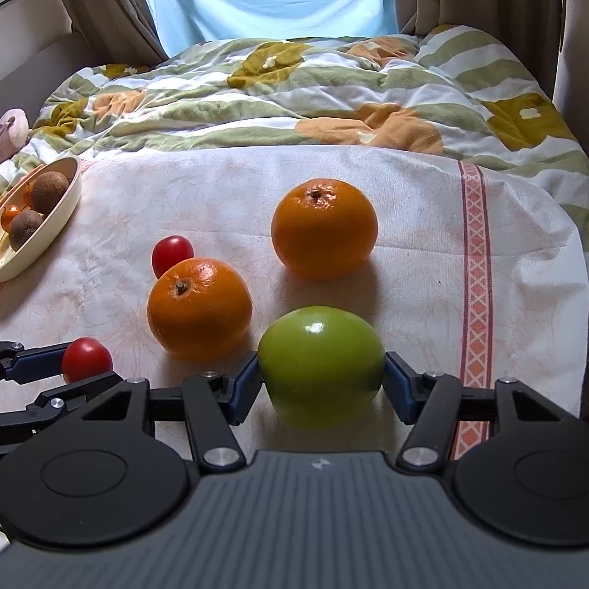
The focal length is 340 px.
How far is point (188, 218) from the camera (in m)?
0.260
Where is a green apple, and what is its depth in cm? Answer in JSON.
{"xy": [320, 356], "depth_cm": 11.5}
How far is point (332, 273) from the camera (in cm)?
19.1
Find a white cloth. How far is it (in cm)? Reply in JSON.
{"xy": [94, 279], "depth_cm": 23.8}
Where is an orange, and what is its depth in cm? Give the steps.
Pixel: (325, 221)
Edges: (271, 229), (377, 229)
Span in pixels = 377 − 271 = 106 px
Physical span ≈ 6.0 cm
Distance = focal length × physical span ÷ span in pixels = 340 × 6.0 ÷ 106 = 19.2 cm
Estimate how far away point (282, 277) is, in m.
0.212
